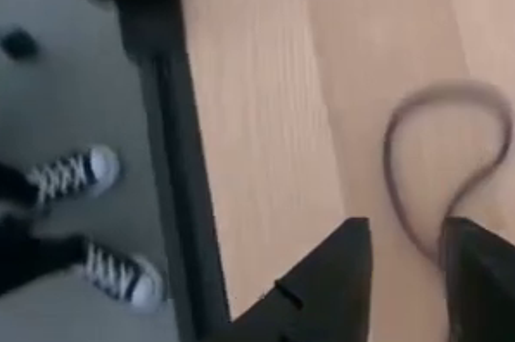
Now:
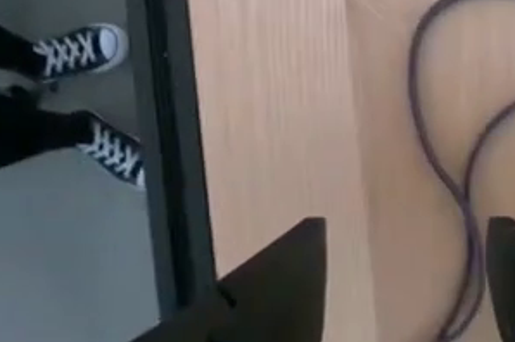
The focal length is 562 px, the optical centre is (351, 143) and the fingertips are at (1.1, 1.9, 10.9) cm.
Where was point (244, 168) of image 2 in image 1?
[254, 255]
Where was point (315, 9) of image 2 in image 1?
[303, 118]
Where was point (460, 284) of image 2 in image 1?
out of view
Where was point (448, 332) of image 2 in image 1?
out of view
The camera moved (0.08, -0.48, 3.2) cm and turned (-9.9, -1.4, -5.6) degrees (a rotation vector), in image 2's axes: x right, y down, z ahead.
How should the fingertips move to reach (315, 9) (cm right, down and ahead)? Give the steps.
In image 1: (303, 118)
Lens distortion: small
Corrected for the turn = (303, 118) rotated by (9.9, 1.4, 5.6) degrees = (323, 15)
Disparity in x = 323 - 315 = 8 px, too small to triangulate
Depth ≈ 14.8 cm
Right of the camera = (x - centre x) × depth / focal length = (315 - 351) × 14.8 / 562 = -0.9 cm
Down from the camera = (y - centre y) × depth / focal length = (9 - 143) × 14.8 / 562 = -3.5 cm
Offset = (right, down, depth) - fingertips = (-0.9, -3.5, 14.8) - (1.1, 1.9, 10.9) = (-2.0, -5.4, 3.9) cm
Would the fingertips close on that exact spot? no
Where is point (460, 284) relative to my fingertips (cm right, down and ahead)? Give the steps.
In image 1: out of view, so can't triangulate
Depth ≈ 14.3 cm
Right of the camera = (x - centre x) × depth / focal length = (460 - 351) × 14.3 / 562 = 2.8 cm
Down from the camera = (y - centre y) × depth / focal length = (284 - 143) × 14.3 / 562 = 3.6 cm
Offset = (right, down, depth) - fingertips = (2.8, 3.6, 14.3) - (1.1, 1.9, 10.9) = (1.7, 1.7, 3.4) cm
Would the fingertips close on that exact spot? no
